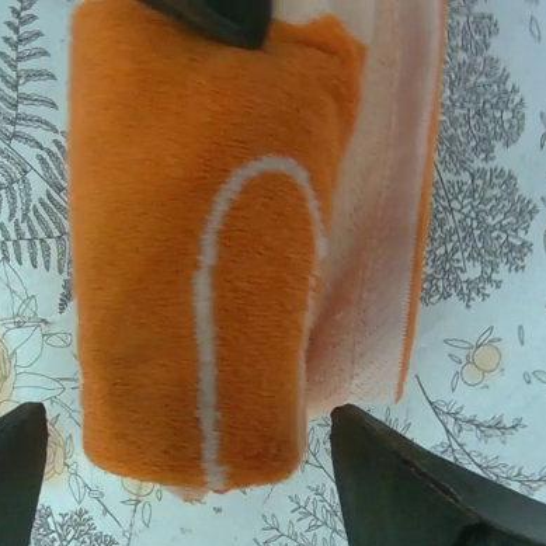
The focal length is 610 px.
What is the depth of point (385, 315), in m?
0.18
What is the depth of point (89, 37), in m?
0.15
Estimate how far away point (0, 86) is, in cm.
21.2
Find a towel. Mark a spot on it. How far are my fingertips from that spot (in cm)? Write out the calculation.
Where the fingertips would meet: at (187, 415), depth: about 14.9 cm
Towel: at (253, 153), depth: about 14.3 cm
Ahead = object depth - fingertip depth = 14.3 - 14.9 = -0.6 cm
Right of the fingertips: about 1.6 cm
Down from the fingertips: about -6.2 cm
Total distance = sqrt(ahead^2 + right^2 + down^2) = sqrt((-0.6)^2 + 1.6^2 + (-6.2)^2) = 6.4 cm
